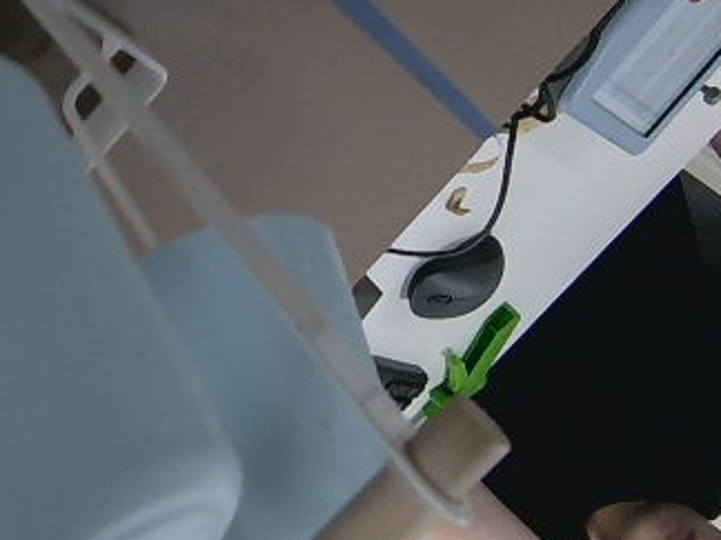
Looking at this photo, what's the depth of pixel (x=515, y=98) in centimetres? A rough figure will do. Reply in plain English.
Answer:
About 52 cm.
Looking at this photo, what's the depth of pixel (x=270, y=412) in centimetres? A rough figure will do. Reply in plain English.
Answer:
About 24 cm.
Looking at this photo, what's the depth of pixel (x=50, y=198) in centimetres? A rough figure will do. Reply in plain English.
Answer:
About 17 cm.
